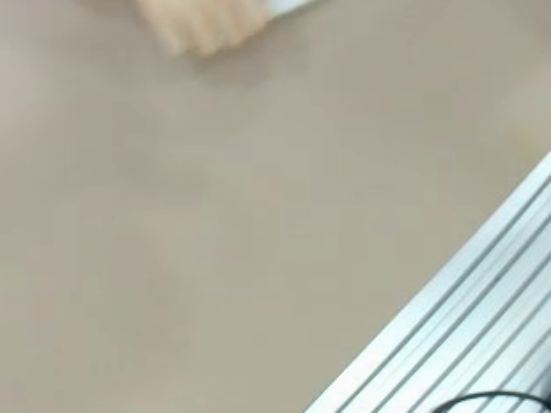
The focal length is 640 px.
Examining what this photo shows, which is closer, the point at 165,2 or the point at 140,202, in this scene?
the point at 165,2

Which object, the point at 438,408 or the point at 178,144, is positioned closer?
the point at 178,144

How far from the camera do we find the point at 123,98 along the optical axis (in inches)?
22.42

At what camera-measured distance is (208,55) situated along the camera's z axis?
0.573m

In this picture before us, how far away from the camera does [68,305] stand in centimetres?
54.8

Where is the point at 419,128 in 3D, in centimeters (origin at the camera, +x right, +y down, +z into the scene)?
(12.9, -7.2, 57.0)

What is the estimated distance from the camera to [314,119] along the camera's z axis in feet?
1.868

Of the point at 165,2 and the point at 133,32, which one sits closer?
the point at 165,2

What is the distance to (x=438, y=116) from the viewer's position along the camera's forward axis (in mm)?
571

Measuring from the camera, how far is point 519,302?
0.693 meters

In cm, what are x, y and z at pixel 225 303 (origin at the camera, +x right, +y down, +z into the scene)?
(-4.3, 8.4, 55.0)

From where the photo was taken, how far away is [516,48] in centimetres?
58.1

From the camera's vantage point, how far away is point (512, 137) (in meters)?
0.570

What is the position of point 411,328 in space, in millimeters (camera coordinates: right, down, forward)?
(151, 132, 688)

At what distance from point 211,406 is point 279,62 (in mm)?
312

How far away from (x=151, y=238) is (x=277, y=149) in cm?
13.4

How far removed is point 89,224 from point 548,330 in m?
0.515

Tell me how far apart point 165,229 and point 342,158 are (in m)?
0.167

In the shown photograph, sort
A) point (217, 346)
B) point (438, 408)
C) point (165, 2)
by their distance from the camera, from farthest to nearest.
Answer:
1. point (438, 408)
2. point (217, 346)
3. point (165, 2)

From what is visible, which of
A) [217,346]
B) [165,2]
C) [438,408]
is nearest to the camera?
[165,2]

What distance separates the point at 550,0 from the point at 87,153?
0.470 m

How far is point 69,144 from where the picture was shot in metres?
0.564

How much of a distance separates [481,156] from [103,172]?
0.339m
